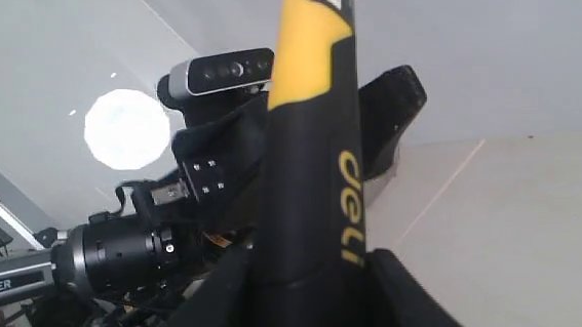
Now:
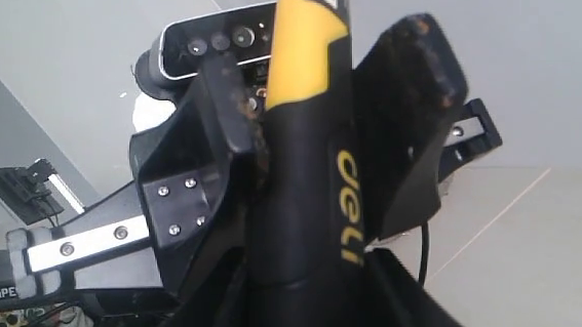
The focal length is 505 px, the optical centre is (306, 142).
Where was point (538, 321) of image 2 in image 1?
[479, 286]
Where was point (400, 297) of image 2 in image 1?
on the gripper
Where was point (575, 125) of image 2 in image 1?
[499, 95]
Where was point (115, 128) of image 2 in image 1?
[60, 148]
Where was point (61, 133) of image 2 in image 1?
[2, 160]
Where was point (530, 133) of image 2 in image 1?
[461, 107]
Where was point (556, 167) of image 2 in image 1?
[490, 137]
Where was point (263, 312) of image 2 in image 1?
on the gripper
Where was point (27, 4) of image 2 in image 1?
out of view
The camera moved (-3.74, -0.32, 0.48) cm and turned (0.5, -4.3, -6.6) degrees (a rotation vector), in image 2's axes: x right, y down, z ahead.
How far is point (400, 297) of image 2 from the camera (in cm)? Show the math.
Same point in image 1: it moves with the camera, so can't triangulate
Depth by eye ≈ 9.1 cm
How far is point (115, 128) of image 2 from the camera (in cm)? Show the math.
Same point in image 1: (60, 148)
Lens distortion: small
Without the rotation = (60, 148) rotated by (-0.5, 4.3, 6.6) degrees = (106, 127)
Disparity in x = 106 − 115 = -9 px, too small to triangulate
Depth by eye ≈ 207.9 cm
